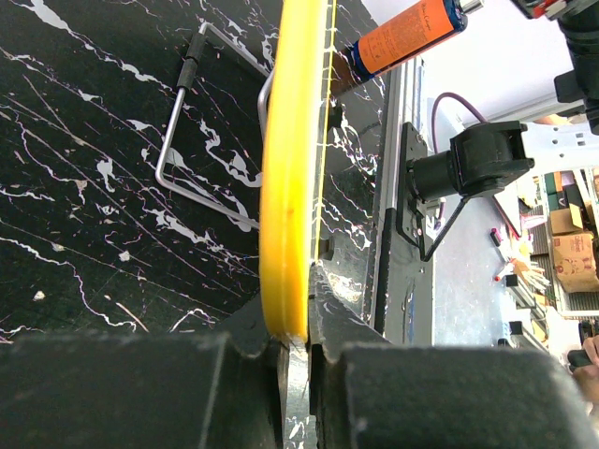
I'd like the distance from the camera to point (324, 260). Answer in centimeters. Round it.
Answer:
37 centimeters
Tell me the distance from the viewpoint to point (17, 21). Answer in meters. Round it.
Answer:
0.21 meters
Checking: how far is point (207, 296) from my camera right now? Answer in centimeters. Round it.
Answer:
26 centimeters
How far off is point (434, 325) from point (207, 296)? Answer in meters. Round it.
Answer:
0.37 meters
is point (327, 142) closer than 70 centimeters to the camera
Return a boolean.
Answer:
true
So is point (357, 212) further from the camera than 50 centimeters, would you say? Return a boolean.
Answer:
false
